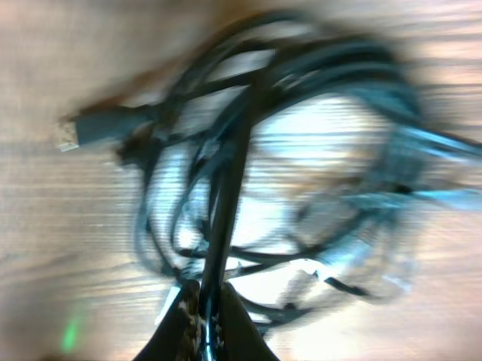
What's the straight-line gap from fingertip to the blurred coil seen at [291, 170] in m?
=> 0.088 m
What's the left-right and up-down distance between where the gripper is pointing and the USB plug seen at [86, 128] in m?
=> left by 0.058 m, up by 0.027 m
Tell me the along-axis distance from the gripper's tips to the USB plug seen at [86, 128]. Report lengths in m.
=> 0.078 m
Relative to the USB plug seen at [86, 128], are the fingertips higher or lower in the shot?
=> lower
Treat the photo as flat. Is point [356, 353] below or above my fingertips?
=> below
